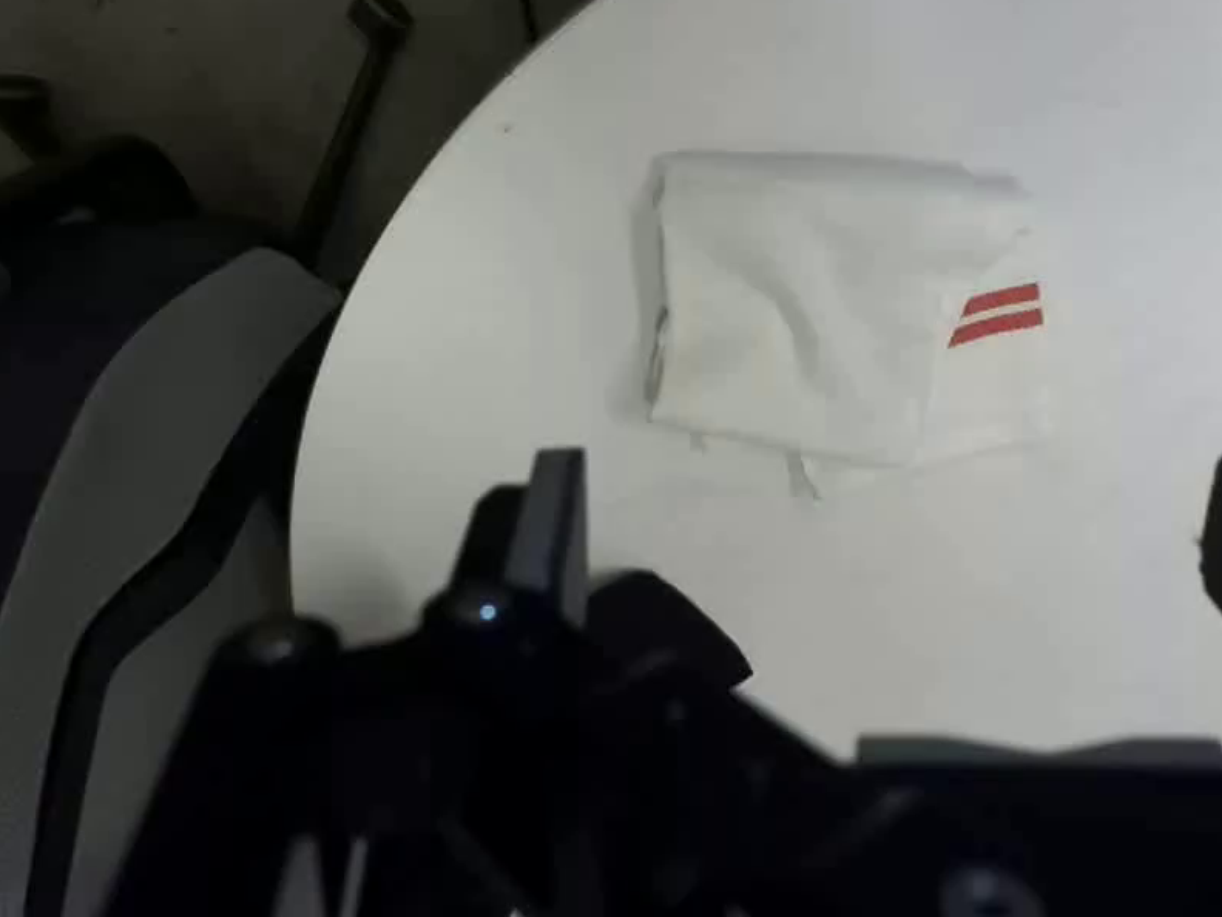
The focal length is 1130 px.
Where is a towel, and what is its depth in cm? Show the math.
Pixel: (838, 255)
Endpoints: (663, 311), (1025, 322)
Apparent size = sqrt((1025 - 663)^2 + (322 - 311)^2) = 362 px
Physical size: about 18.9 cm
Depth = focal length * physical size / apparent size = 1130 * 18.9 / 362 = 59.0 cm
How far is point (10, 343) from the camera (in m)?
0.90
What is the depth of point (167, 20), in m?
1.35
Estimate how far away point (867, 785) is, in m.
0.09
